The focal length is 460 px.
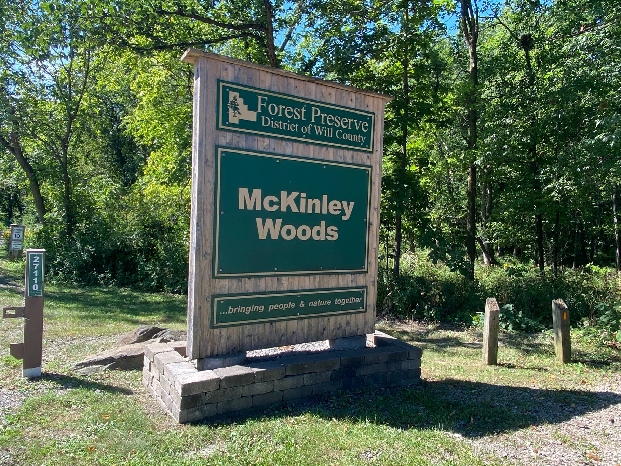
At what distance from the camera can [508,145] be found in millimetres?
12233

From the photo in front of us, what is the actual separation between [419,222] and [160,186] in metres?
9.37

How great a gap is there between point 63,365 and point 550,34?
50.7 ft

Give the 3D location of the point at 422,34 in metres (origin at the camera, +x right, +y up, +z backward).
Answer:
(2.50, 4.42, -10.29)

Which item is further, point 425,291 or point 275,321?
point 425,291

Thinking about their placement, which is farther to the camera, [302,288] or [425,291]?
[425,291]

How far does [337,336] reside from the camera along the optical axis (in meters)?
5.48

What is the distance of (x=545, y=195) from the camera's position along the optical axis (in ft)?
40.0

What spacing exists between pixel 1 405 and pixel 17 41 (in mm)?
13734

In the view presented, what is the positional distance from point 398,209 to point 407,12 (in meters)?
4.48

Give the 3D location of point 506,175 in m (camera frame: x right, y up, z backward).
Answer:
(6.03, 1.77, -14.21)

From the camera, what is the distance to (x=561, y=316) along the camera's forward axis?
6.48 meters

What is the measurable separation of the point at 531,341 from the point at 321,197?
5.19m

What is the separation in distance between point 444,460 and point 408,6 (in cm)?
960

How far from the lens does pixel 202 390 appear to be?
4.17 m

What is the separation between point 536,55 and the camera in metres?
13.6

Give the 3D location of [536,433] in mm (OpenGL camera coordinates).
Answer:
(2023, -1800, -4140)

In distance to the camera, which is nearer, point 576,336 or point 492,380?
point 492,380

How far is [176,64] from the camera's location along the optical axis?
664 inches

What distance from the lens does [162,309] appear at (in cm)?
1087

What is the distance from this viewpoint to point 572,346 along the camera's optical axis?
24.4 ft

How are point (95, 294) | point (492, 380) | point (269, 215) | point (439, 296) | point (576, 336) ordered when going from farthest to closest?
point (95, 294) > point (439, 296) > point (576, 336) > point (492, 380) > point (269, 215)

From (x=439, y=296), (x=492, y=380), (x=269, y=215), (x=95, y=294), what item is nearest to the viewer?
(x=269, y=215)
